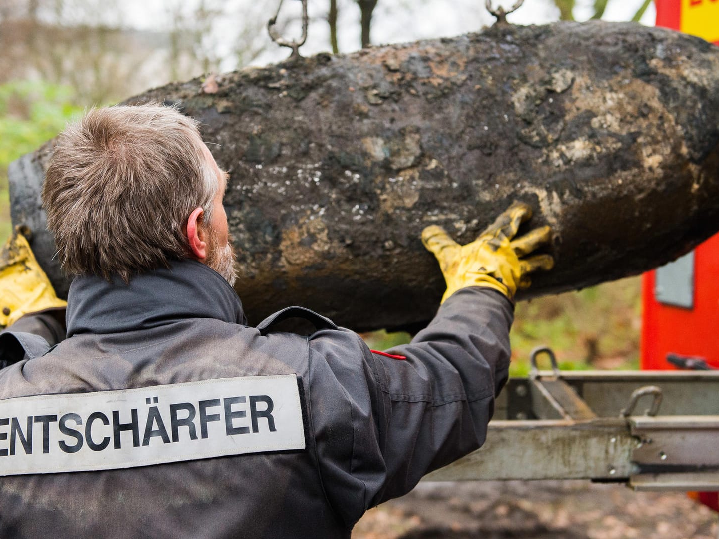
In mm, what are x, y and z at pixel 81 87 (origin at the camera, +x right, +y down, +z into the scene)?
(-3606, -2369, 9120)

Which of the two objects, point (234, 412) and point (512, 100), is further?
point (512, 100)

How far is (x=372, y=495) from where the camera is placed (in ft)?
3.85

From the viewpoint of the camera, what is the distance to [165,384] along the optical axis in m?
1.13

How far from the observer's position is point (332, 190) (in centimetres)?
196

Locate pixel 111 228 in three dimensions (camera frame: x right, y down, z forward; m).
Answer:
(-0.42, -0.07, 1.20)

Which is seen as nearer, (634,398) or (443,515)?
(634,398)

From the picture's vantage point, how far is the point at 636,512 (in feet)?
13.6

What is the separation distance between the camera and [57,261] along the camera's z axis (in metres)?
1.96

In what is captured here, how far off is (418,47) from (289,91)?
426 mm

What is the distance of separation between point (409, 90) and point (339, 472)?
1.24 m

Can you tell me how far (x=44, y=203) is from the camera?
4.32 ft

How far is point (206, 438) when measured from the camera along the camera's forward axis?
3.66 feet

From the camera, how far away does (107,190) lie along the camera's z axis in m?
1.21

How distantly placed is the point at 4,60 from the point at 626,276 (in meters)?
10.3

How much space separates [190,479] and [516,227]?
1098 millimetres

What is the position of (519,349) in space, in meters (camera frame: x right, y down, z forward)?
(1.73, 0.86, 7.54)

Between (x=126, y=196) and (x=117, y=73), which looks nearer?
(x=126, y=196)

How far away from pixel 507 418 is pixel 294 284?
987 millimetres

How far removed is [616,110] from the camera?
2003 mm

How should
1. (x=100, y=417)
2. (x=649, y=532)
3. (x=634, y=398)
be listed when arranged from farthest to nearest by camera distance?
(x=649, y=532) → (x=634, y=398) → (x=100, y=417)

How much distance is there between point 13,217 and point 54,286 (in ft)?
0.83

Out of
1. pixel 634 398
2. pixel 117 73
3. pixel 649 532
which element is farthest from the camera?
pixel 117 73
